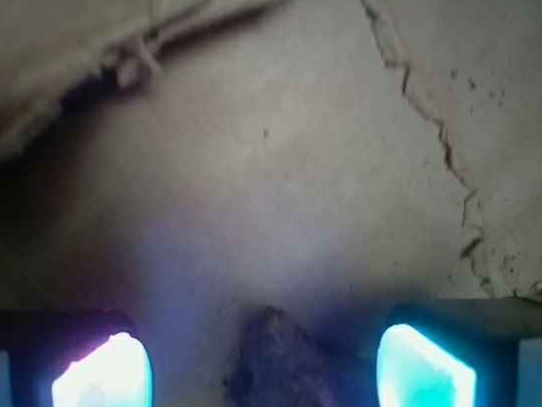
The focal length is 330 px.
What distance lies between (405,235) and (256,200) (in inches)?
1.59

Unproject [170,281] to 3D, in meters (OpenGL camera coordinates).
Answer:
(-0.023, -0.018, -0.074)

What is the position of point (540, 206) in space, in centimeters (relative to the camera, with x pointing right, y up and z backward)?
(7.8, -0.1, -9.2)

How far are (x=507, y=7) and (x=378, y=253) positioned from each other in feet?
0.226

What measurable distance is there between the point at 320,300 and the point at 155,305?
1.59 inches

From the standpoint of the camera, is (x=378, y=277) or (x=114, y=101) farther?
(x=378, y=277)

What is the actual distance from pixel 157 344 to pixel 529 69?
0.384 ft

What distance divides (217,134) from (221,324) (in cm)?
4.5

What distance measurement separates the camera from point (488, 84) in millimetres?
81

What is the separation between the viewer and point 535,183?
0.091 meters

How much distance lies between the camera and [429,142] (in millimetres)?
81

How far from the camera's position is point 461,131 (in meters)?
0.083

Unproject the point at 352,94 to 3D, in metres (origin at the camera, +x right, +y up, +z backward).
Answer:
(0.018, 0.024, -0.074)

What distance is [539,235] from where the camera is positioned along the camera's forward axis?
95mm

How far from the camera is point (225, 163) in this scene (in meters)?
0.071

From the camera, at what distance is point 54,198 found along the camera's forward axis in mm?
65

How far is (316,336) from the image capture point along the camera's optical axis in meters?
0.084

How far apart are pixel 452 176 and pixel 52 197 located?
95 mm

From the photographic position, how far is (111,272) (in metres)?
0.070
